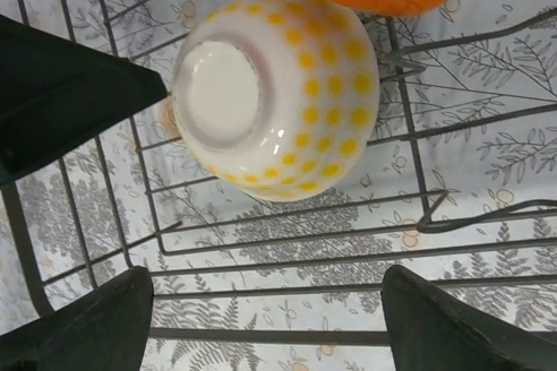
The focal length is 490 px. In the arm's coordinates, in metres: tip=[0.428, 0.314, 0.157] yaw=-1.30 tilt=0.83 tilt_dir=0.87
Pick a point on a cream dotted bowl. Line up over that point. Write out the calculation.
Cream dotted bowl: pixel (276, 68)
Spot straight below the gripper: (413, 196)
Gap right in the image ≈ -0.042 m
Gap up in the image ≈ 0.067 m
Image right, in the arm's axes = (cos(yaw), sin(yaw)) = (cos(-1.30), sin(-1.30)) = (0.267, -0.964)
Image up, in the arm's axes = (-sin(yaw), cos(yaw)) = (0.964, 0.267)
Move = gap right × image right + gap up × image up = -0.042 × (0.267, -0.964) + 0.067 × (0.964, 0.267) = (0.053, 0.058) m
Target = tip + move = (0.428, 0.314) + (0.053, 0.058) = (0.481, 0.372) m
Distance to move = √(0.053² + 0.058²) = 0.079 m
Lined up already (within 0.02 m)? 0.079 ≥ 0.02, so no
